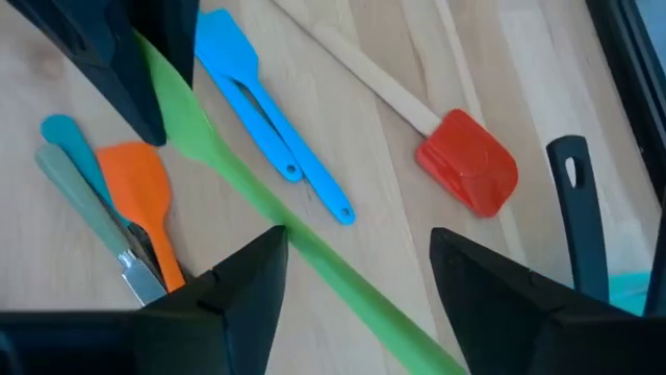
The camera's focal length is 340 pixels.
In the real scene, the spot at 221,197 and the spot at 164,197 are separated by 1.7 inches, point to point.
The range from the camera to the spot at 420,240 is 11.3 inches.
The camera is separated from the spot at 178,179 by 10.7 inches.
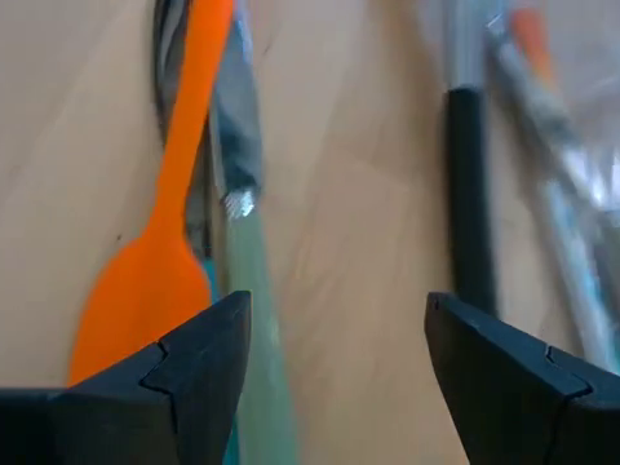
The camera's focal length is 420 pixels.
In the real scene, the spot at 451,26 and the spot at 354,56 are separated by 2.0 inches, point to point.
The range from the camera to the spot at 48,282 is 5.0 inches.
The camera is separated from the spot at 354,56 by 7.8 inches.
